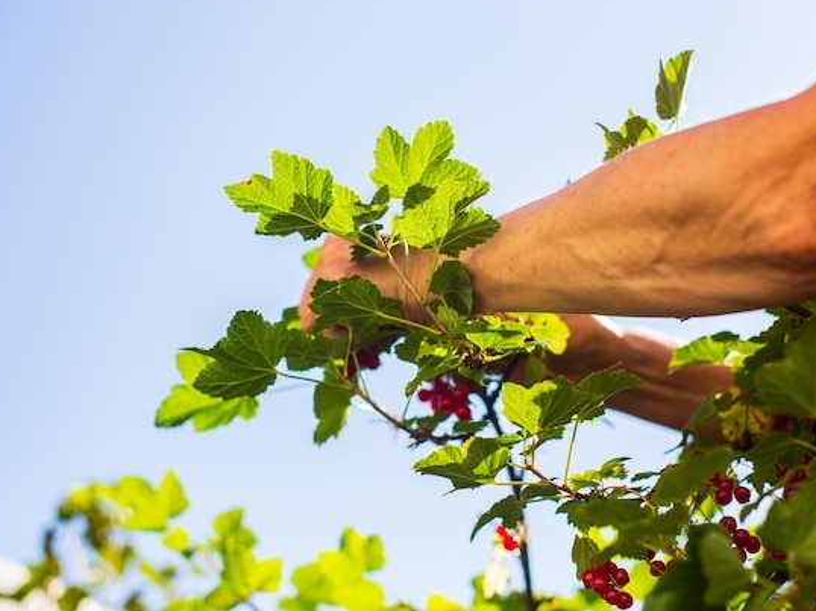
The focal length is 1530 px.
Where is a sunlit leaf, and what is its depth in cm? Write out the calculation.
Pixel: (672, 85)
Edges: (665, 119), (681, 52)
Apparent size = √((681 − 665)² + (119 − 52)²) = 69 px
Real size ≈ 4.6 cm
Depth = focal length × real size ÷ apparent size = 1530 × 4.6 ÷ 69 = 102.0 cm
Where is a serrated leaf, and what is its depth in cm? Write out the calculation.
Pixel: (561, 399)
Edges: (504, 414), (639, 381)
Apparent size = √((639 − 504)² + (414 − 381)²) = 139 px
Real size ≈ 7.8 cm
Depth = focal length × real size ÷ apparent size = 1530 × 7.8 ÷ 139 = 85.9 cm
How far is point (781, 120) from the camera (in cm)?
76.9
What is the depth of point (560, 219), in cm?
86.4
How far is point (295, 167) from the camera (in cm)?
90.1
